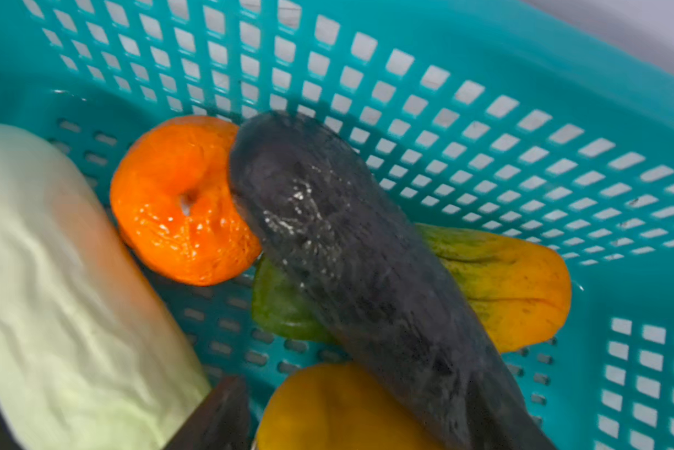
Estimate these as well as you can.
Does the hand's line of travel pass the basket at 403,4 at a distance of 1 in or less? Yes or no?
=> No.
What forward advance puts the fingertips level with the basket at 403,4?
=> 0.038 m.
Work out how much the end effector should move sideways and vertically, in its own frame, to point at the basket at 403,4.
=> Right: 0.014 m / up: 0.083 m.
